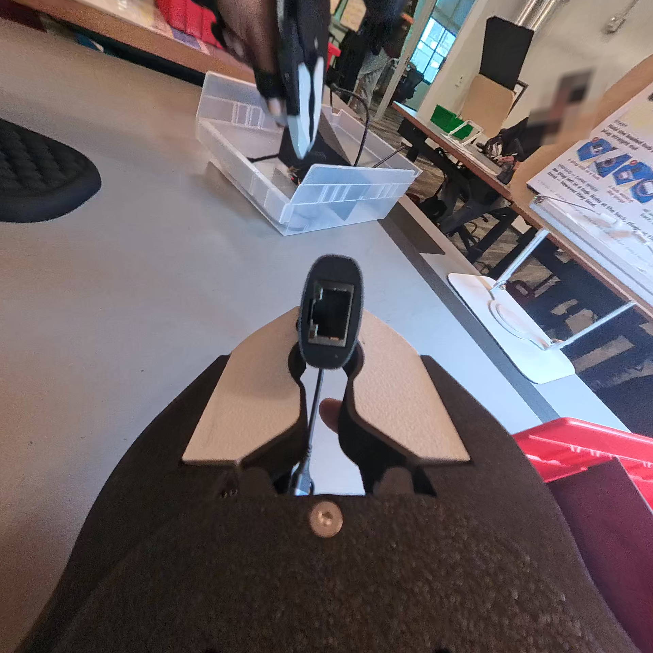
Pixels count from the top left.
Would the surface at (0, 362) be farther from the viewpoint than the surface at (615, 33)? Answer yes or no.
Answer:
No
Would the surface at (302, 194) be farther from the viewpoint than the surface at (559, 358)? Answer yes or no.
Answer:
No
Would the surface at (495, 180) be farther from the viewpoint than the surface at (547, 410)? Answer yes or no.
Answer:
Yes
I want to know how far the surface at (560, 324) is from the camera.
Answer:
198.3 centimeters
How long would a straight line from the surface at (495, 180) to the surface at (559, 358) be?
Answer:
142.6 centimeters
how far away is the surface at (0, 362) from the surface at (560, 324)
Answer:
262.3 centimeters
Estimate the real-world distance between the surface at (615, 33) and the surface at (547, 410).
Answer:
521.8 centimeters
